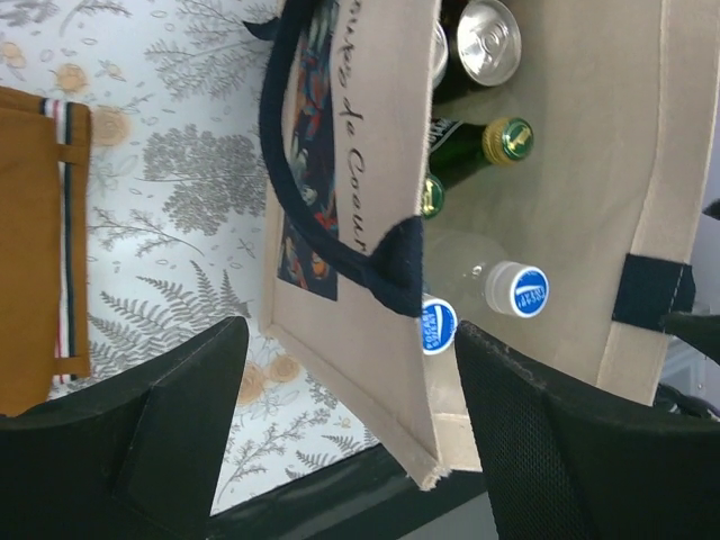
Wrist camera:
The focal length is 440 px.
Query: Which horizontal direction should the gold-printed cap located at column 509, row 137 be moved so that it is in the centre of the image, not off to one side?
Result: left
Query: Is the 50 millimetres opening of the gripper wide enough for the gold-printed cap located at column 509, row 137? Yes or no?
Result: yes
